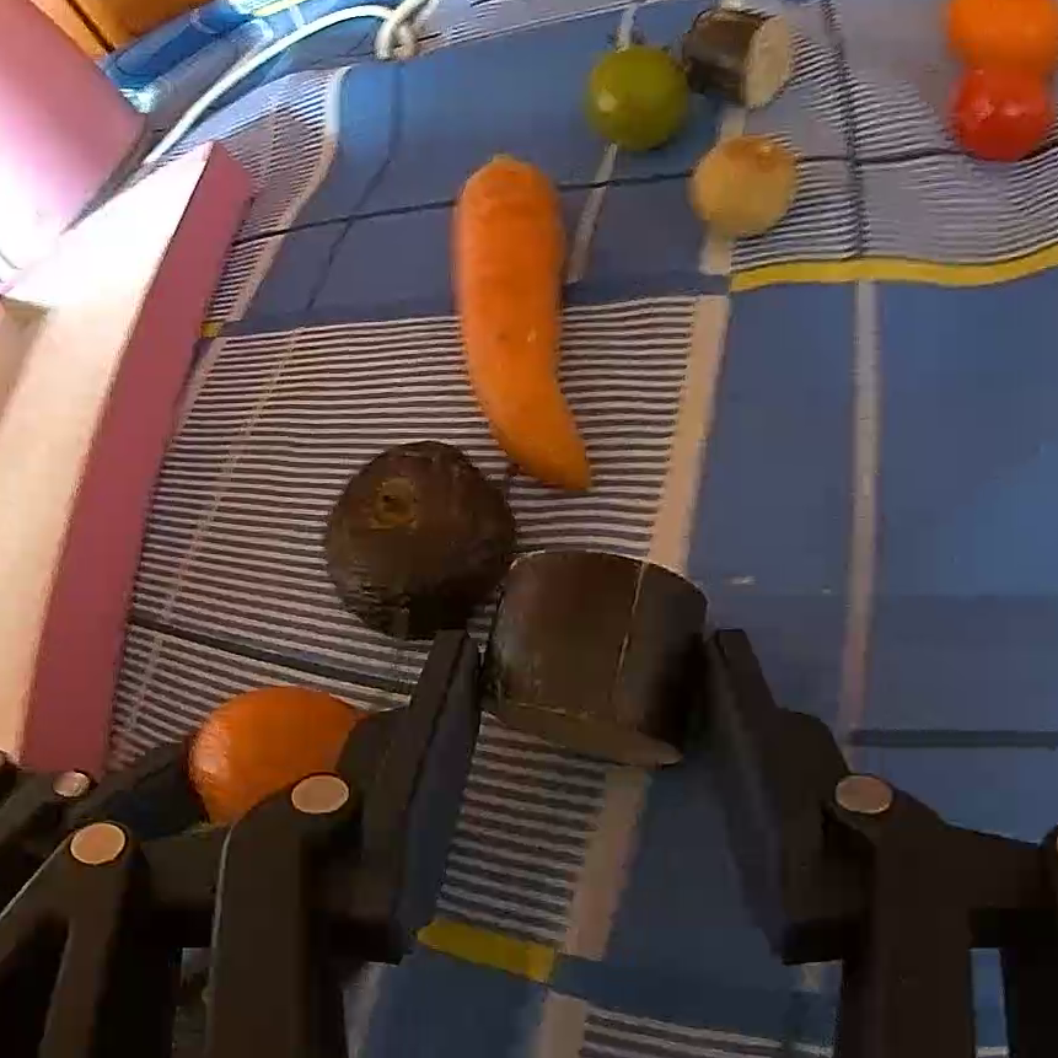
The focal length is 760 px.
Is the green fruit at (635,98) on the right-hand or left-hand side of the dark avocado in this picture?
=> right
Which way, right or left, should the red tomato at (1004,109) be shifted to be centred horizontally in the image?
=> left
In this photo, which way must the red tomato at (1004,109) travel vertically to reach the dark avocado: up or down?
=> down
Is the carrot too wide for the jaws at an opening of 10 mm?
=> yes
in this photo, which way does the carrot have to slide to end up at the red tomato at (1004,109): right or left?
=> right
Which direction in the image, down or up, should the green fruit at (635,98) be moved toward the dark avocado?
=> down
